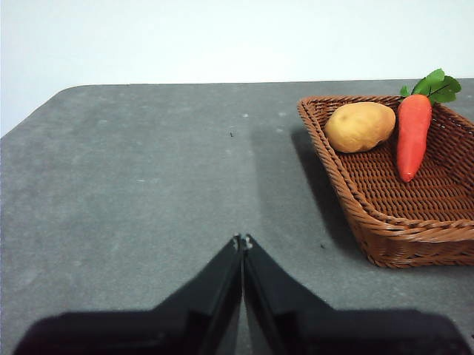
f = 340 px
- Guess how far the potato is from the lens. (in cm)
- 40.4cm
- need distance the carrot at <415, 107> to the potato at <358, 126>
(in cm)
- 8.5cm
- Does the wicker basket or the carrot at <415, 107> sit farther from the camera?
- The carrot
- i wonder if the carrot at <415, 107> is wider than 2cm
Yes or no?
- Yes
